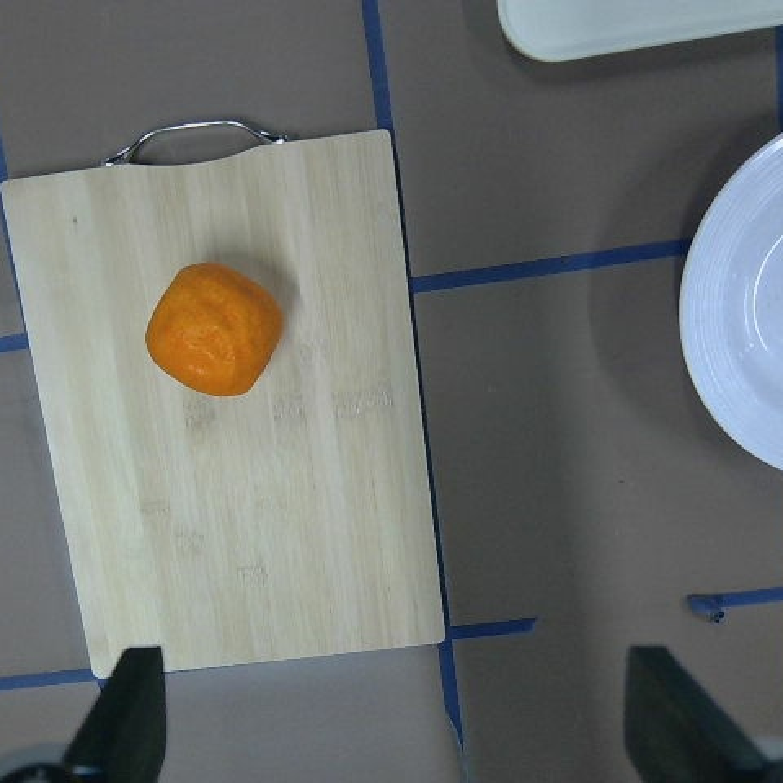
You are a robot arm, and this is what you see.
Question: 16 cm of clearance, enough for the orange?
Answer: yes

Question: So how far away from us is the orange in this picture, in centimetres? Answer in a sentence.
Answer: That's 40 cm.

